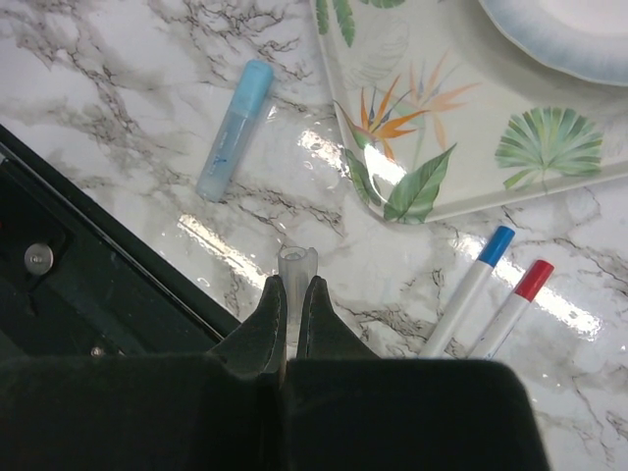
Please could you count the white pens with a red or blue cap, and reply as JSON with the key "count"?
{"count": 2}

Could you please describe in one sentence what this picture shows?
A black gripper is seen over a marble-patterned surface with a leaf-and-flower tray, some white pens with coloured caps, a light-blue capped tube and a black item at the left edge.

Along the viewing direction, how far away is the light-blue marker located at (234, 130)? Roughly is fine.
31 cm

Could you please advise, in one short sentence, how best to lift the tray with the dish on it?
Lift it slowly from both sides and keep it level so the dish doesn't slide.

